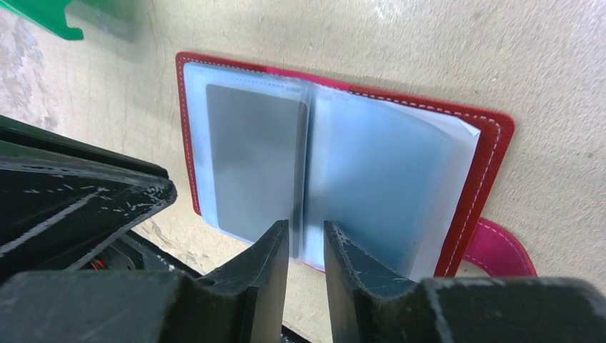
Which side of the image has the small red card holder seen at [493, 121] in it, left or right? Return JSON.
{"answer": "right"}
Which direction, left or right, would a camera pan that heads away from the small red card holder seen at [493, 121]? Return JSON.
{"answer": "left"}
